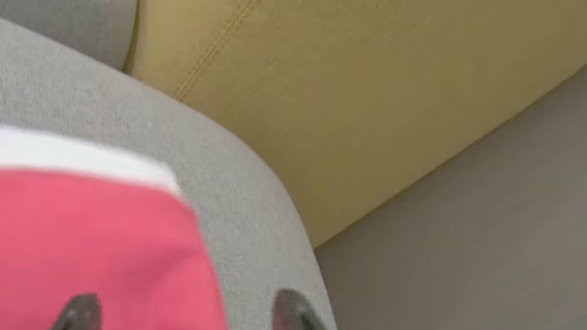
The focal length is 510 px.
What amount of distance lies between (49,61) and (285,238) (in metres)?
0.176

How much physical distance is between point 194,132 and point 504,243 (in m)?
0.329

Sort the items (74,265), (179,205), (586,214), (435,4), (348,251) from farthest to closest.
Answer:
(348,251), (586,214), (435,4), (179,205), (74,265)

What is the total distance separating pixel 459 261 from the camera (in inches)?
21.24

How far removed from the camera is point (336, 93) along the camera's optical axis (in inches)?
17.92

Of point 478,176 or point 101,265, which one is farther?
point 478,176

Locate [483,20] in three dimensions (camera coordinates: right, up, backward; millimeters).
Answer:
(133, 101, -433)

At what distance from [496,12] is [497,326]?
0.266 m

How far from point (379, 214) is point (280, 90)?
0.230m

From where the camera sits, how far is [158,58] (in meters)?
0.452

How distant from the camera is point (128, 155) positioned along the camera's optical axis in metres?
0.255

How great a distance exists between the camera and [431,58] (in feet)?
1.469

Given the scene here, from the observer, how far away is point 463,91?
0.485m

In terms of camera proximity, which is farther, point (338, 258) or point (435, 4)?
point (338, 258)

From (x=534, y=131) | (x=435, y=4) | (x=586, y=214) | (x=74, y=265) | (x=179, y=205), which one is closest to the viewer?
(x=74, y=265)

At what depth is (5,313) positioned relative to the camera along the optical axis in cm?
15.4

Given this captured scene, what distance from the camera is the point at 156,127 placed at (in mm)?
305

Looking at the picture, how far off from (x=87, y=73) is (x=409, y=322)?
411 millimetres

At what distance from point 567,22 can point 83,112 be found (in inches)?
14.61

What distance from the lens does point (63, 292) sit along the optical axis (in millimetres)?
174

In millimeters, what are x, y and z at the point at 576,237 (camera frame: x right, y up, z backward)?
(233, -64, -482)

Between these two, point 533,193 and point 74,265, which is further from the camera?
point 533,193

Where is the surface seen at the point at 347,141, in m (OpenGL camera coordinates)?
(0.046, 0.020, -0.500)
